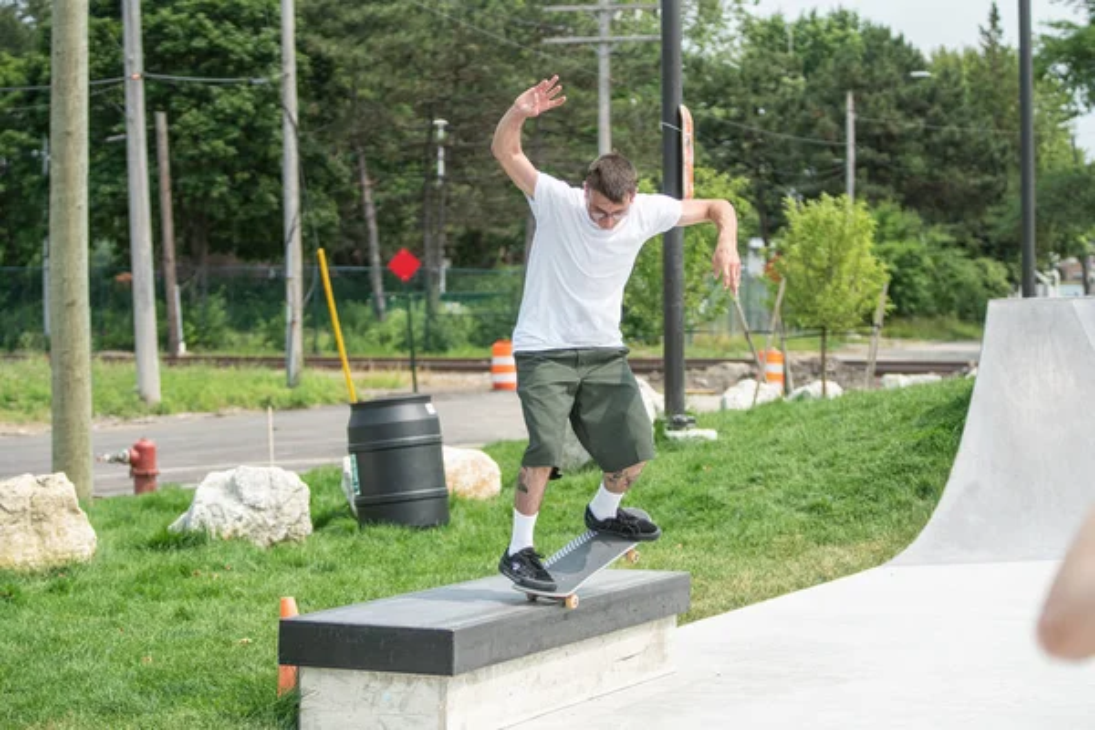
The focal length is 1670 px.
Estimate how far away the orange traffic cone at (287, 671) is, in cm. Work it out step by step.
Endpoints: (288, 596), (287, 693)
Actual span ≈ 37.8 cm
Apparent span = sqrt((288 - 287)^2 + (693 - 596)^2) = 97 px
Distance = focal length * actual span / apparent span = 1670 * 37.8 / 97 = 650.8 cm
